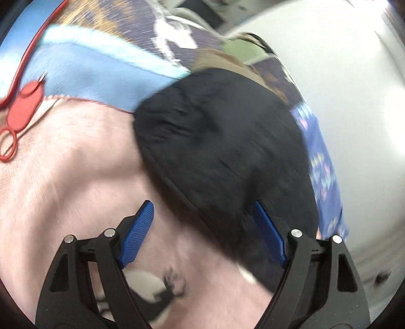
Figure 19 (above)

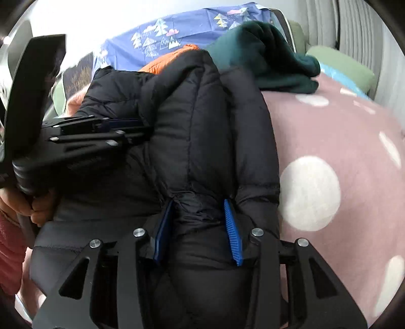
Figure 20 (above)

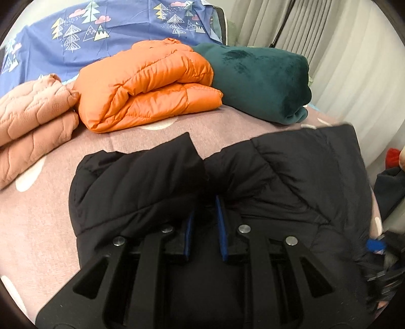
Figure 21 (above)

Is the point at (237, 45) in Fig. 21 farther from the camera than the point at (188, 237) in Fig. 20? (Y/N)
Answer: Y
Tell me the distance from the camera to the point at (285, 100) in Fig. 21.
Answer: 0.202 meters
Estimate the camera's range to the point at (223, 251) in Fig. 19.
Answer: 0.194 meters
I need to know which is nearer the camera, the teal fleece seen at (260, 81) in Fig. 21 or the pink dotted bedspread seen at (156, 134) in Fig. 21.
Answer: the pink dotted bedspread
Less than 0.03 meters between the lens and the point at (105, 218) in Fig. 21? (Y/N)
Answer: N
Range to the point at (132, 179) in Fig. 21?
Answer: 0.074 meters
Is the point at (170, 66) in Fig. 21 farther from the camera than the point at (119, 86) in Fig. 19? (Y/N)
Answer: Y
